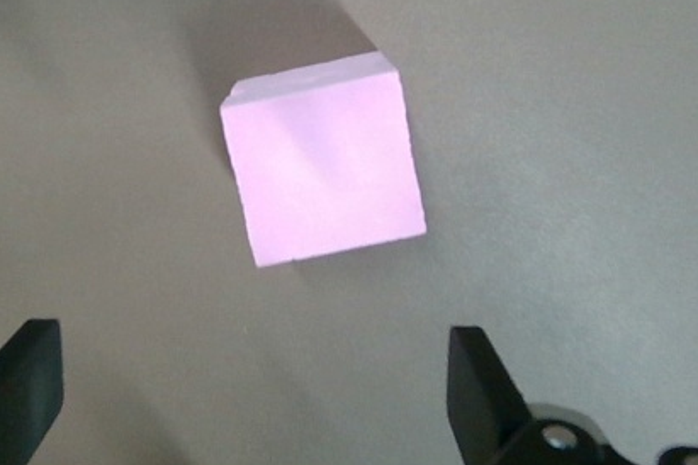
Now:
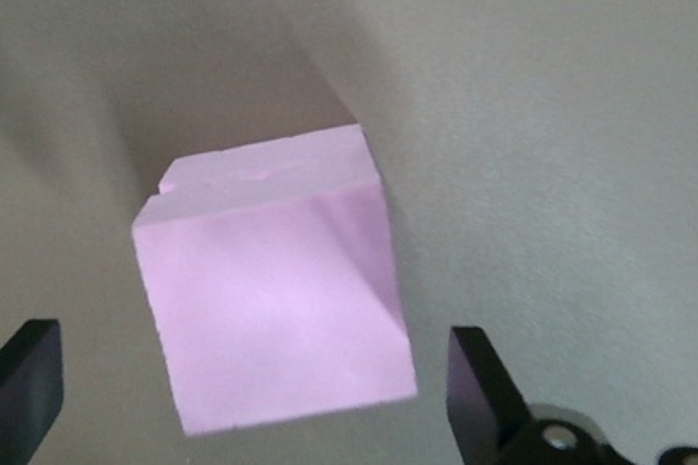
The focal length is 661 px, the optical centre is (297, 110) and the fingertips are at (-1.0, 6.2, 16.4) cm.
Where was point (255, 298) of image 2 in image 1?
[310, 161]
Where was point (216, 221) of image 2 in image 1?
[282, 103]
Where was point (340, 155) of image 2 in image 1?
[367, 65]
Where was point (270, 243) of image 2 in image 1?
[321, 121]
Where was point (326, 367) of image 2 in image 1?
[361, 213]
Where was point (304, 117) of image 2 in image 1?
[337, 48]
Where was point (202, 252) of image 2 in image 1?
[272, 126]
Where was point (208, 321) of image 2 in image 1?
[275, 177]
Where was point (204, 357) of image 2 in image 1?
[272, 204]
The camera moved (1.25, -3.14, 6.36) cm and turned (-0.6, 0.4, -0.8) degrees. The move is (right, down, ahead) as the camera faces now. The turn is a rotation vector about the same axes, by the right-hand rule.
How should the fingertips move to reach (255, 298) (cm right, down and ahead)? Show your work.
Match in image 1: (310, 161)
Lens distortion: small
Without the rotation = (310, 161) rotated by (0.6, -0.4, 0.8) degrees = (305, 154)
Shift in y = 154 - 298 = -144 px
Pixels from centre = 154 - 110 = 44 px
Depth = (focal length × move down - pixels from centre × move ahead) / shift = (661 × (-3.14) - 44 × 6.36) / (-144) = (-2075.54 - 279.84) / (-144) = -2355.38 / (-144) = 16.4 cm
Right of the camera = (x - centre x) × depth / focal length = (255 - 297) × 16.4 / 661 = -1.0 cm
Down from the camera = (y - centre y) × depth / focal length = (298 - 110) × 16.4 / 661 = 4.7 cm
From the fingertips = (right, down, depth) - fingertips = (-1.0, 4.7, 16.4) - (-1.0, 6.2, 16.4) = (0.0, -1.5, 0.0) cm
Between the fingers? maybe
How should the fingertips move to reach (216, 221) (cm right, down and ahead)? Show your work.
Match in image 1: (282, 103)
Lens distortion: small
Without the rotation = (282, 103) rotated by (0.6, -0.4, 0.8) degrees = (278, 96)
Shift in y = 96 - 221 = -125 px
Pixels from centre = 96 - 110 = -14 px
Depth = (focal length × move down - pixels from centre × move ahead) / shift = (661 × (-3.14) - (-14) × 6.36) / (-125) = (-2075.54 - (-89.04)) / (-125) = -1986.5 / (-125) = 15.9 cm
Right of the camera = (x - centre x) × depth / focal length = (216 - 297) × 15.9 / 661 = -1.9 cm
Down from the camera = (y - centre y) × depth / focal length = (221 - 110) × 15.9 / 661 = 2.7 cm
From the fingertips = (right, down, depth) - fingertips = (-1.9, 2.7, 15.9) - (-1.0, 6.2, 16.4) = (-0.9, -3.5, -0.5) cm
Between the fingers? no
